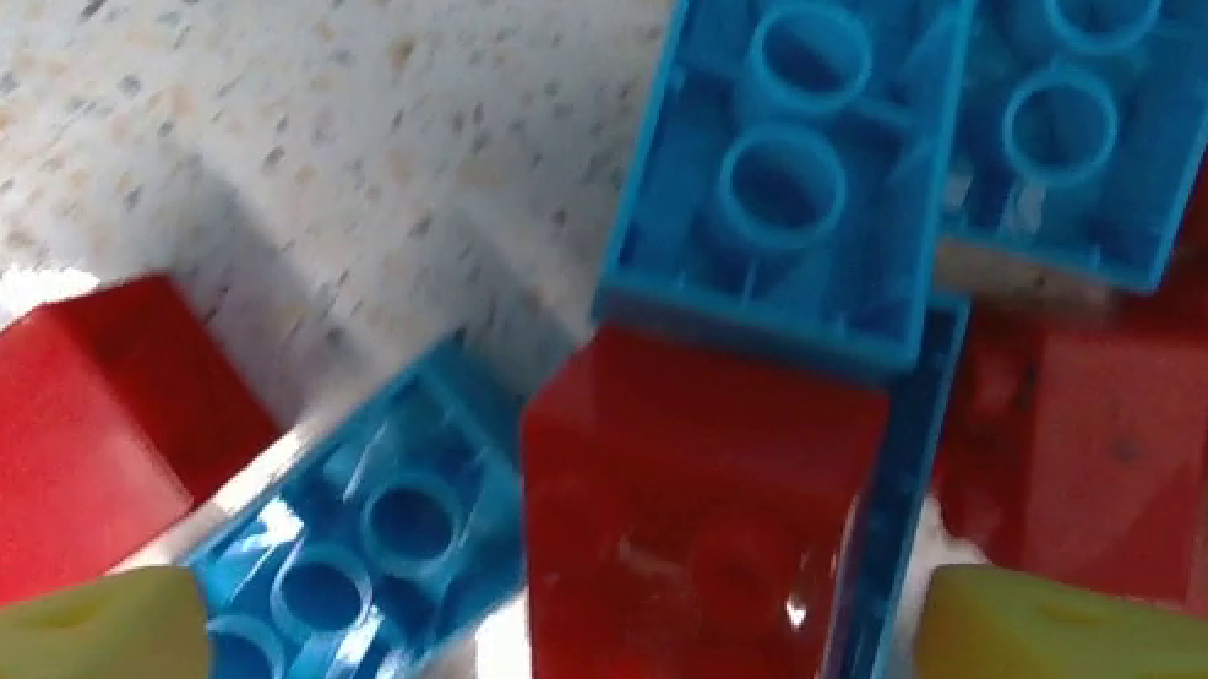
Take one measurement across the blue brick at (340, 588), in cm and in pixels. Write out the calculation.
Actual size: about 3.0 cm
Opposite edges: (262, 494), (412, 675)
Size in pixels = sqrt((412 - 262)^2 + (675 - 494)^2) = 235 px
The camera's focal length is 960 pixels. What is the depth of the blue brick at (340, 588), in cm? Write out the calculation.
Distance = focal length * actual size / size in pixels = 960 * 3.0 / 235 = 12.3 cm
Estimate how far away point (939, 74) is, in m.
0.105
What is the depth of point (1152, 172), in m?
0.110
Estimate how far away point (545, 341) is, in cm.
14.2
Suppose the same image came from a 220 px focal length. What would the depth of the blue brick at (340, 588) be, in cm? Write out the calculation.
Distance = focal length * actual size / size in pixels = 220 * 3.0 / 235 = 2.8 cm
